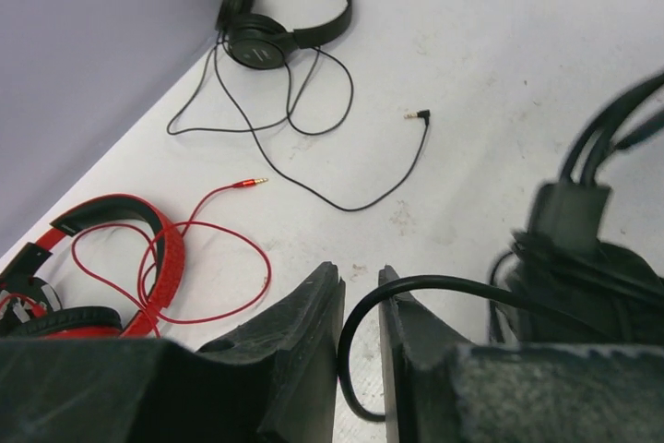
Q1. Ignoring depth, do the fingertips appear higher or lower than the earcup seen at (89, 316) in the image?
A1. higher

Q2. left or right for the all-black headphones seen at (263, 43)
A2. left

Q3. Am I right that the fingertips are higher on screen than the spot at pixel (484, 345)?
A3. yes

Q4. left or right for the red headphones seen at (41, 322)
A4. left

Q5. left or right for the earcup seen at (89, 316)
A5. left

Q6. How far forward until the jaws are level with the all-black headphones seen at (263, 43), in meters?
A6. roughly 0.355 meters

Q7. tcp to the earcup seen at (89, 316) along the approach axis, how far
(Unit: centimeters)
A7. roughly 7.8 centimeters

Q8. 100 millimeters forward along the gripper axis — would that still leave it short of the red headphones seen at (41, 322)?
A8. no

